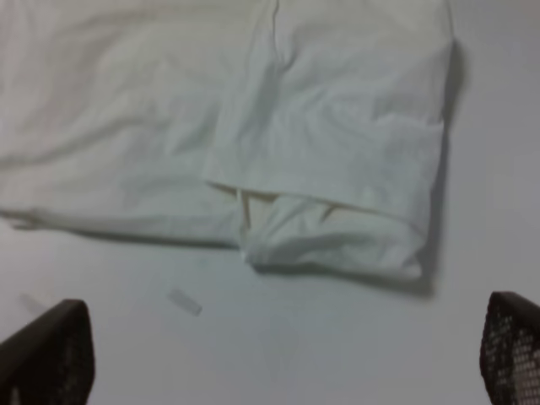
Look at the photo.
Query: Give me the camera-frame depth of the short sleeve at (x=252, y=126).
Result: That's 44.8 cm.
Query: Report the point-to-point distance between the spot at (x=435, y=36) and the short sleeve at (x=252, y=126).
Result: They're about 19.1 cm apart.
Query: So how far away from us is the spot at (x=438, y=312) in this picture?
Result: That's 43.9 cm.
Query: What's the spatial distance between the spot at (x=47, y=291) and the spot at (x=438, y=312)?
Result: Roughly 33.6 cm.
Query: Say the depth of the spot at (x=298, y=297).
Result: Maybe 44.6 cm.
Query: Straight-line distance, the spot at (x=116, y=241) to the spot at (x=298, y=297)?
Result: Around 16.9 cm, point to point.
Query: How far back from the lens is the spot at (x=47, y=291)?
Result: Its depth is about 44.2 cm.
